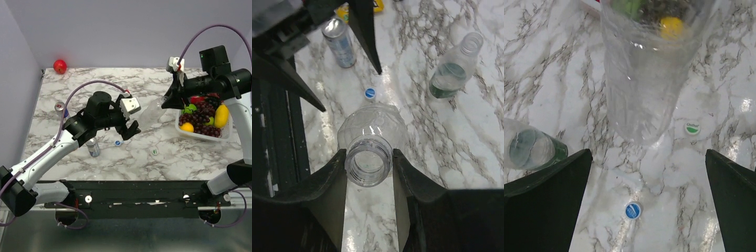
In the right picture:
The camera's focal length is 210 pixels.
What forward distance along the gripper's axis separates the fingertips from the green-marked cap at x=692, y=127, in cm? 18.0 centimeters
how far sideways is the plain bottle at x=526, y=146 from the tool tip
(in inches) left by 6.2 inches
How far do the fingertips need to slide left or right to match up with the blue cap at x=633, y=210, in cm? left by 3.3 centimeters
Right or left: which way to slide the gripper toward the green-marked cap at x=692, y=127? right
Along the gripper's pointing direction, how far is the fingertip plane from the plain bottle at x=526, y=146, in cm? 6.6 centimeters
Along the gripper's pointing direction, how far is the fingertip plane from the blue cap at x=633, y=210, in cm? 3.8 centimeters
